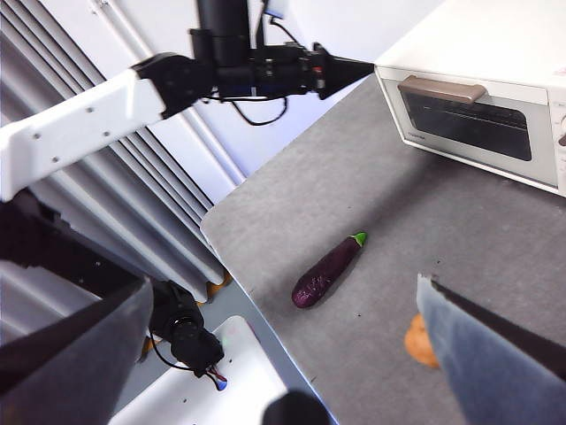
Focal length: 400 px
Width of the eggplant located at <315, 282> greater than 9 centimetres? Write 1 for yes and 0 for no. 0
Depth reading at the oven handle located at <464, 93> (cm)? around 51.4 centimetres
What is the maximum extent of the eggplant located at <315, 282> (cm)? around 17.0 centimetres
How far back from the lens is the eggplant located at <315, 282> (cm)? around 62.7 centimetres
